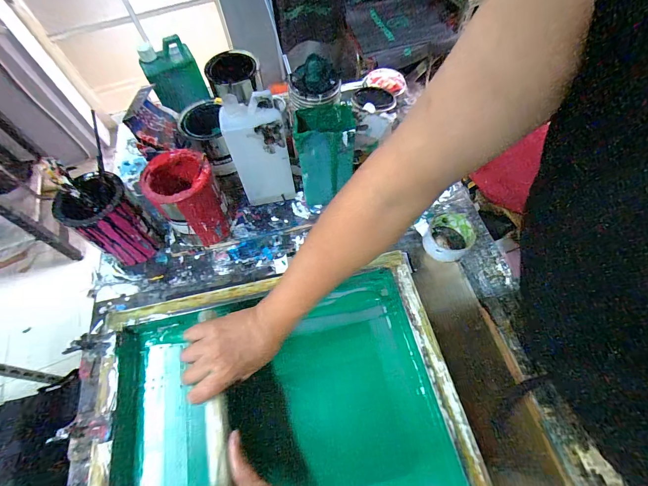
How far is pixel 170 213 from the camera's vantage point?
504 millimetres

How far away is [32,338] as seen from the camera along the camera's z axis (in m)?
1.39

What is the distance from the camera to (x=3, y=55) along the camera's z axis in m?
1.26

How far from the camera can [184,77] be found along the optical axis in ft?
1.96

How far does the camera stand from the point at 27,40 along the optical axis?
147.7cm

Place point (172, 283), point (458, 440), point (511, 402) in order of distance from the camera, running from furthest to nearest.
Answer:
point (172, 283)
point (511, 402)
point (458, 440)

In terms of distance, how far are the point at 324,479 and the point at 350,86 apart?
850 mm

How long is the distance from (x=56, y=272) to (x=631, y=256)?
2009mm

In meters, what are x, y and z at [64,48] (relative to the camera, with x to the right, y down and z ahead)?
(-1.345, -1.008, 1.624)

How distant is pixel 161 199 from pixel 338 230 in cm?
30.2

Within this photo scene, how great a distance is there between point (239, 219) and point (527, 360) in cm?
55.6

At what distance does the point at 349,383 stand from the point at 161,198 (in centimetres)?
41.2

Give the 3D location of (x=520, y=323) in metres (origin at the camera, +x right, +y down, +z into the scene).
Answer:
(0.326, 0.134, 0.523)

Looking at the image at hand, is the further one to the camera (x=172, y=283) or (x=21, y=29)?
(x=21, y=29)

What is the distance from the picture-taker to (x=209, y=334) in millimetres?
396

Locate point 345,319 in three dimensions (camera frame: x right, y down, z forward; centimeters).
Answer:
(3.7, 13.0, 53.4)

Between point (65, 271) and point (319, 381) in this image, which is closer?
point (319, 381)

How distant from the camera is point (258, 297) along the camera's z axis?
52.9cm

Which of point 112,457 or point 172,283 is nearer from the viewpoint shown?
point 112,457

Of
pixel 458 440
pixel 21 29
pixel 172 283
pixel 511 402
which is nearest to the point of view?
pixel 458 440

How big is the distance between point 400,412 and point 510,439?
0.16 meters

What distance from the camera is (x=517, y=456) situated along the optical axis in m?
0.44

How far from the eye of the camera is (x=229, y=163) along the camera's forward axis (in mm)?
587
